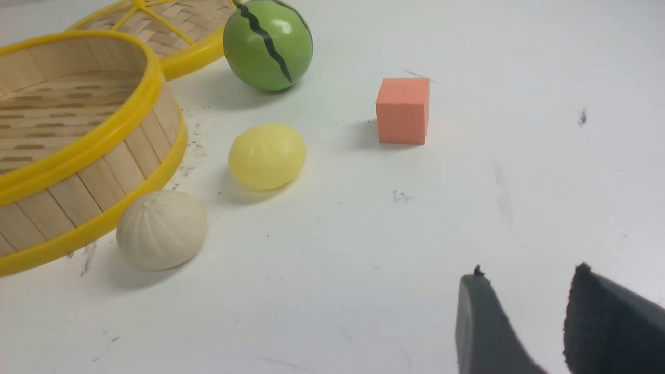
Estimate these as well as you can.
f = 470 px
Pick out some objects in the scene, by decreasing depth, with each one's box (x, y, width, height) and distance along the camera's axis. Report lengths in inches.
1. woven bamboo steamer lid: [70, 0, 165, 80], 18.8 in
2. bamboo steamer basket: [0, 31, 188, 244], 14.6 in
3. green toy watermelon: [223, 0, 90, 91], 14.5 in
4. orange cube block: [376, 78, 54, 67], 12.4 in
5. yellow toy lemon: [228, 123, 79, 68], 12.0 in

